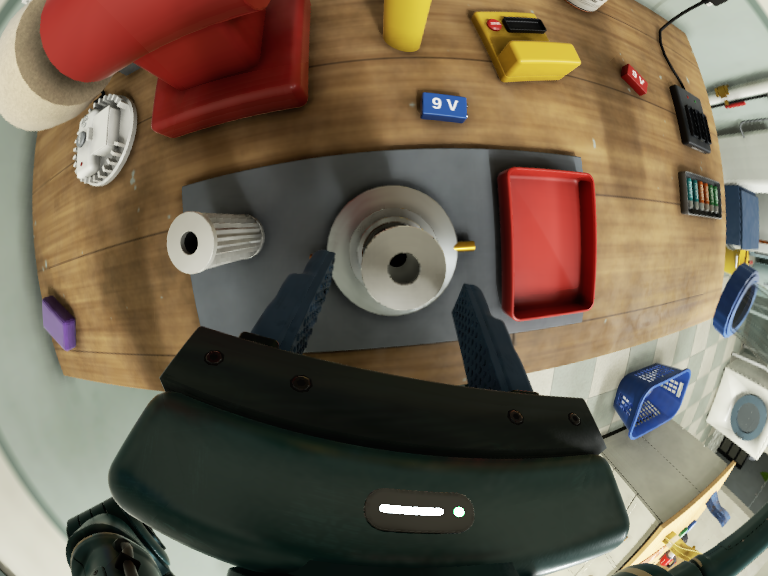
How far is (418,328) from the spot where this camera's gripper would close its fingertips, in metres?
0.156

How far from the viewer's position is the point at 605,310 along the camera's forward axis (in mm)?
314

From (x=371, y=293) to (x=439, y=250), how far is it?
43 mm

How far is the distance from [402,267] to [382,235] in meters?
0.068

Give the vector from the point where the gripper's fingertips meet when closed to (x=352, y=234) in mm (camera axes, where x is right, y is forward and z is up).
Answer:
(-34, 97, 44)

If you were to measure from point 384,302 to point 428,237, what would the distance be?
42 millimetres

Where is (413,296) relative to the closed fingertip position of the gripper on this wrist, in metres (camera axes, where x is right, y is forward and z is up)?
(0.009, 0.006, -0.007)

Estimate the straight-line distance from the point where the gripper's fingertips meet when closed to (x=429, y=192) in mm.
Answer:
154

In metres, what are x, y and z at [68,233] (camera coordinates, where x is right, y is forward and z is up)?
(-0.518, 0.273, 0.089)

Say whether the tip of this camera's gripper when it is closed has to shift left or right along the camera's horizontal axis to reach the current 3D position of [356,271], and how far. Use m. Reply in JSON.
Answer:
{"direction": "left", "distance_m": 0.031}

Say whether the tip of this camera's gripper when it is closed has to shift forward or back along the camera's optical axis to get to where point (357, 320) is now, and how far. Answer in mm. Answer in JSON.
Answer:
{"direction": "forward", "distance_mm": 144}

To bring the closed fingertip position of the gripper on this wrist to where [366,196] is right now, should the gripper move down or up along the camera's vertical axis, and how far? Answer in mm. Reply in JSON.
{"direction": "up", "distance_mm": 80}

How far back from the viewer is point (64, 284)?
0.290m

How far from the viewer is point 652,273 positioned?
306 millimetres

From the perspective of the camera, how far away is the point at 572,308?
10.90 inches

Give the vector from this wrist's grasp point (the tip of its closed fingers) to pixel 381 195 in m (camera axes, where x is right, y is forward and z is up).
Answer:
(-0.009, 0.102, 0.081)

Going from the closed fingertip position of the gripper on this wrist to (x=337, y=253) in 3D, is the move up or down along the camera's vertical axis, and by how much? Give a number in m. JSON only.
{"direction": "up", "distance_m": 0.029}

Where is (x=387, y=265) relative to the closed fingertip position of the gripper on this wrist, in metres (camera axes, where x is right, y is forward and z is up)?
(-0.005, 0.002, 0.010)

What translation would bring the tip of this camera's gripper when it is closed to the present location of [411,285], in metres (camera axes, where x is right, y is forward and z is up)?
(0.008, 0.004, -0.001)

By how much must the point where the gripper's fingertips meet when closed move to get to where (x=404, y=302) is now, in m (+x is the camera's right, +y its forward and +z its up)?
(0.005, 0.006, -0.010)
